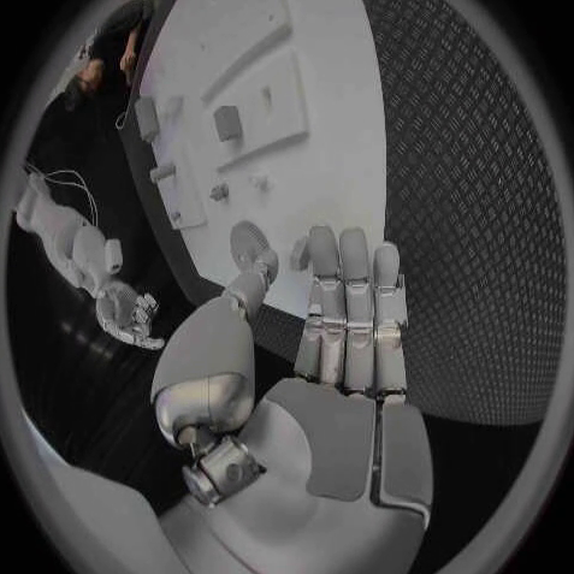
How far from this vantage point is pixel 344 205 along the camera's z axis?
0.371ft

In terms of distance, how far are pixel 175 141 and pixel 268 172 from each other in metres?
0.181

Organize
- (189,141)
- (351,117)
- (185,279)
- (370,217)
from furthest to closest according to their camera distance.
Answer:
(185,279)
(189,141)
(370,217)
(351,117)

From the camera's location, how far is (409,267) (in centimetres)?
10.8

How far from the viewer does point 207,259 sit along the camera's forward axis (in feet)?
0.961

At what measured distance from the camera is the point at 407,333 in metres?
0.138

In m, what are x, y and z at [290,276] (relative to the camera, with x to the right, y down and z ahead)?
(0.004, -0.010, 0.185)

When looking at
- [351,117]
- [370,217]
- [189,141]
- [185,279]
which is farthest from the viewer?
[185,279]

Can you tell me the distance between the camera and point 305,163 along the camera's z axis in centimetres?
11.2

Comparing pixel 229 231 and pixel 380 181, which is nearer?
pixel 380 181

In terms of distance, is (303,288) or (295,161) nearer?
(295,161)

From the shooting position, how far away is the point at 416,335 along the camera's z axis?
13.1 cm

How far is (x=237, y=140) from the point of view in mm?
120

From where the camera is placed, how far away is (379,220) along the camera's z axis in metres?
0.104

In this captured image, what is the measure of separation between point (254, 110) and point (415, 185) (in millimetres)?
125

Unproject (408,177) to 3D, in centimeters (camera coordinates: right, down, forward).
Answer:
(7.9, -5.7, 8.0)

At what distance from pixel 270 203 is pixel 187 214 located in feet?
0.573

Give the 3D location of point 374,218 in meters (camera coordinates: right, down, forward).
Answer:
(0.063, -0.040, 0.105)

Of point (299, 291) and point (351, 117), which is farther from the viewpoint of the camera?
point (299, 291)

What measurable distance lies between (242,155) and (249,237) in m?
0.069

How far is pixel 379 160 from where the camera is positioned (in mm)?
84

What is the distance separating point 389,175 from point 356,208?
3.1 centimetres
